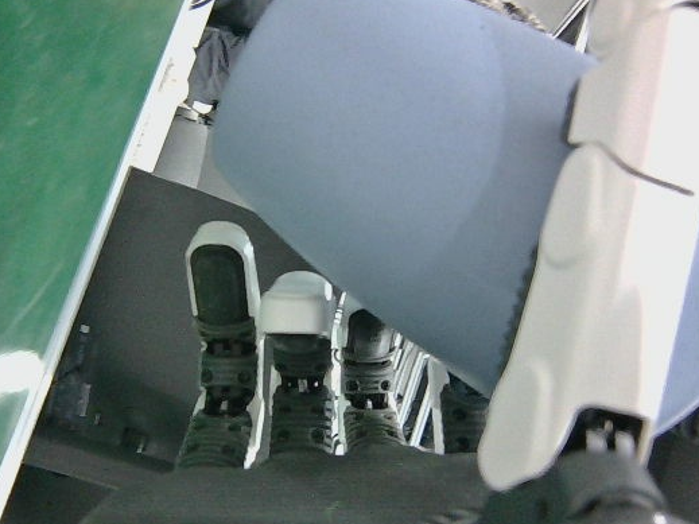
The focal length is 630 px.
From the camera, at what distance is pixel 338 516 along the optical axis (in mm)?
92

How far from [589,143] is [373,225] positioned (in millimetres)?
46

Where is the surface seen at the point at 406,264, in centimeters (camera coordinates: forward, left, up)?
(11.8, -1.1, -0.1)

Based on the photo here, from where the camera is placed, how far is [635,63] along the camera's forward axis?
0.271 feet

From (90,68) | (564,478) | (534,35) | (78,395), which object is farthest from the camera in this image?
(78,395)

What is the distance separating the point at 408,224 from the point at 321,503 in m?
0.053

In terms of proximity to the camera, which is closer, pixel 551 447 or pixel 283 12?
pixel 551 447

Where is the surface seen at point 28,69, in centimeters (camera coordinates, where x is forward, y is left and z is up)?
(23.0, 11.9, 7.2)

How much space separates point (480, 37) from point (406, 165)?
0.086 ft

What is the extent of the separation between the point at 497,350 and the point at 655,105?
0.157 ft

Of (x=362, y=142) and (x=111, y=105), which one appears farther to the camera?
(x=111, y=105)

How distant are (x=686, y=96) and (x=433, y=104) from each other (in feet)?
0.150

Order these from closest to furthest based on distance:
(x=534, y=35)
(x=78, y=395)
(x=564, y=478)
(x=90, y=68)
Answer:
1. (x=564, y=478)
2. (x=534, y=35)
3. (x=90, y=68)
4. (x=78, y=395)

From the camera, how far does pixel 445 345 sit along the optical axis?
4.56 inches

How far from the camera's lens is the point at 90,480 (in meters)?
0.567

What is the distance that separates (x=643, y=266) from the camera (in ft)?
0.253

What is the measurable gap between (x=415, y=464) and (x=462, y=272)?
0.034 m

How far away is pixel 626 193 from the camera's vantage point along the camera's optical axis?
0.078 meters

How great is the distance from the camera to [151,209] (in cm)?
59.3

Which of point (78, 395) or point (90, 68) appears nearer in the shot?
point (90, 68)

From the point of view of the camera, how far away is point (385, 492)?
98mm

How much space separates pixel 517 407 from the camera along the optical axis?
0.081 m

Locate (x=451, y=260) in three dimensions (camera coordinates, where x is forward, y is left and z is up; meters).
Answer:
(0.112, -0.018, 0.000)
